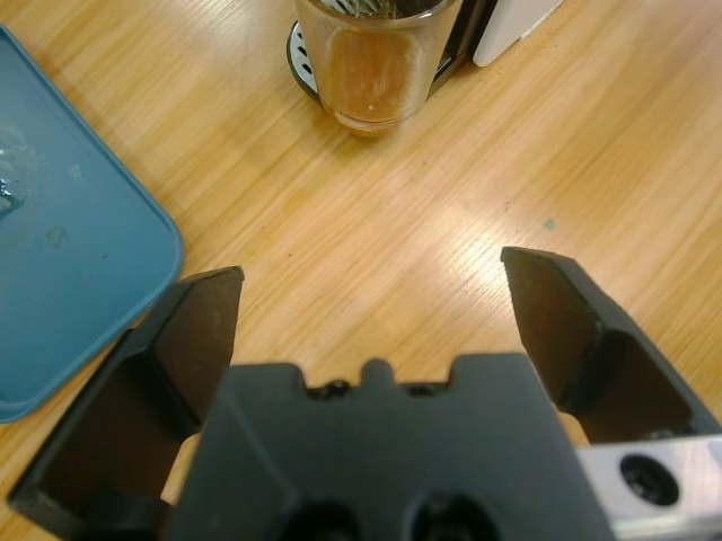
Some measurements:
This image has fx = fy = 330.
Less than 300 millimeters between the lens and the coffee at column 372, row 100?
Yes.
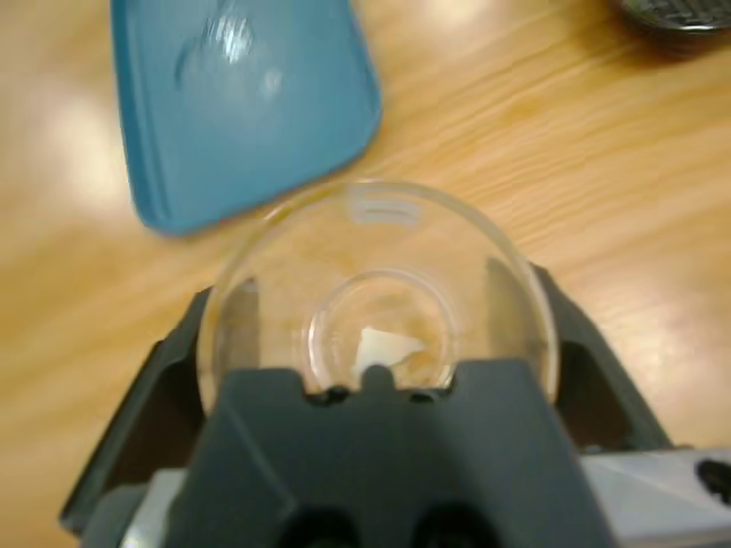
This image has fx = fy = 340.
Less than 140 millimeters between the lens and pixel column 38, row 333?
No.
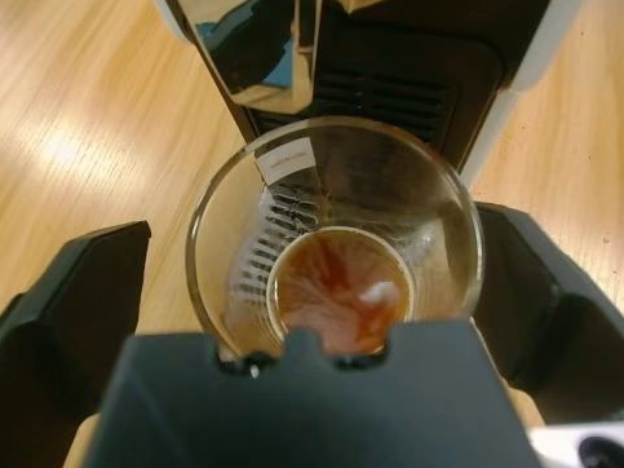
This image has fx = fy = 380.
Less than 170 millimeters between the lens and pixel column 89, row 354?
Yes.
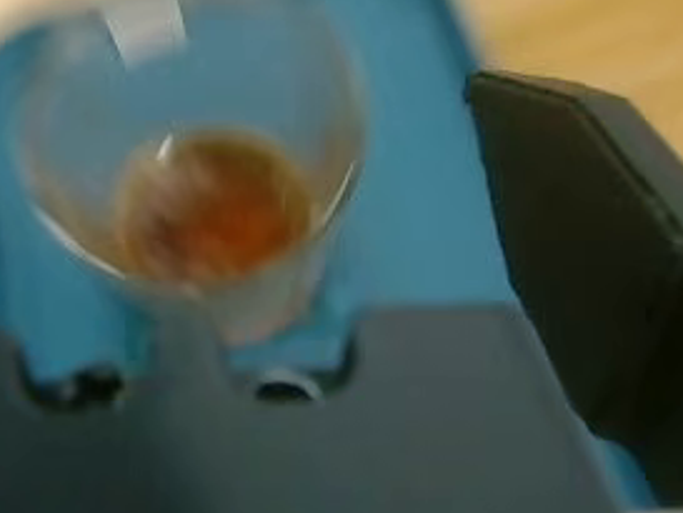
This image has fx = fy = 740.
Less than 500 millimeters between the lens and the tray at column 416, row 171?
Yes.
